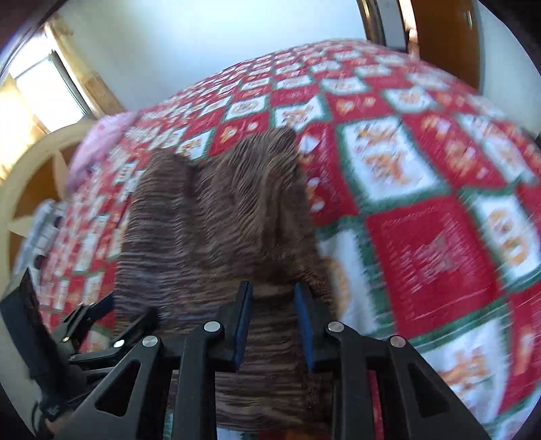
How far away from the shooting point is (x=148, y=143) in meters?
0.500

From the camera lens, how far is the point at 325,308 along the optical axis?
90 mm

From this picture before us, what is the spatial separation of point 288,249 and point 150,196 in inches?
6.33

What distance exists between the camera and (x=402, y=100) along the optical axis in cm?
21.6

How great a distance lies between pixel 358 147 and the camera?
192 mm

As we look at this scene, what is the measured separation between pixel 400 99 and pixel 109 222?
1.862 ft

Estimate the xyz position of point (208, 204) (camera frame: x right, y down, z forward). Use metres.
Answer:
(-0.058, -0.026, 0.181)

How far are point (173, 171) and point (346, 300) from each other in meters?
0.217

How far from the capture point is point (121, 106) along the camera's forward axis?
127.8 cm

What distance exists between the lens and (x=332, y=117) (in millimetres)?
236

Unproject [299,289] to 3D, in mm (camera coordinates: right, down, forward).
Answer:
(15, 31, 110)

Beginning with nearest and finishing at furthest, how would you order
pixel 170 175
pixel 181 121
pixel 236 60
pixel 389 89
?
pixel 170 175 → pixel 389 89 → pixel 181 121 → pixel 236 60

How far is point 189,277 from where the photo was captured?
0.499 ft

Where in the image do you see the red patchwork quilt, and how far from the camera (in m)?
(423, 217), 0.127 m

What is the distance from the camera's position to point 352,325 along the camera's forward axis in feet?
0.362

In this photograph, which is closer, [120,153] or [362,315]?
[362,315]

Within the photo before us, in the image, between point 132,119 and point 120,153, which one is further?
point 132,119

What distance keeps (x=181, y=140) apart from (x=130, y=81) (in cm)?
210.3
